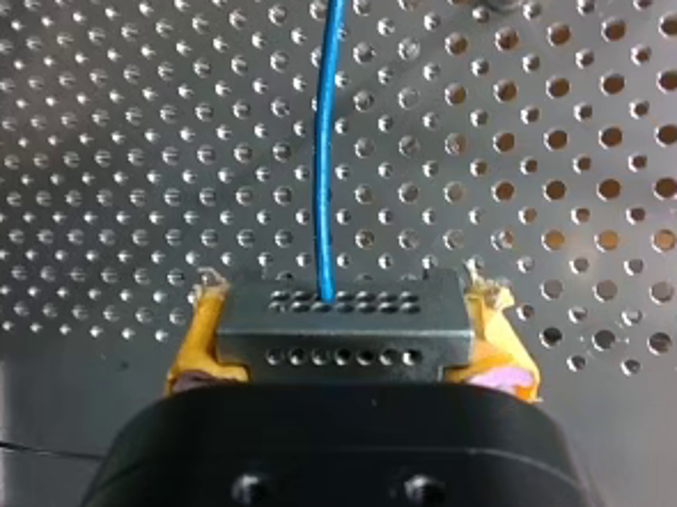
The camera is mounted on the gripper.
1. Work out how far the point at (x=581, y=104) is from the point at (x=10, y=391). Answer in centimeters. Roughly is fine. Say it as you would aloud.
Thirty-six centimetres
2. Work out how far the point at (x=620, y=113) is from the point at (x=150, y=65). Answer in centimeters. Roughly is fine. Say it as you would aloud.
Twenty-three centimetres
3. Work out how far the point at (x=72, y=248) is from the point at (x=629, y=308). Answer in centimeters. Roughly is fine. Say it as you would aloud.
Twenty-nine centimetres
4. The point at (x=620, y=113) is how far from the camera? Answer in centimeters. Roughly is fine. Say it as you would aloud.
Twenty-eight centimetres
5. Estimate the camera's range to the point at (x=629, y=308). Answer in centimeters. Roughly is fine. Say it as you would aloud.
Twenty-nine centimetres
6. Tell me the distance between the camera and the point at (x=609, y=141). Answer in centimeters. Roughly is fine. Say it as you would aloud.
Twenty-nine centimetres
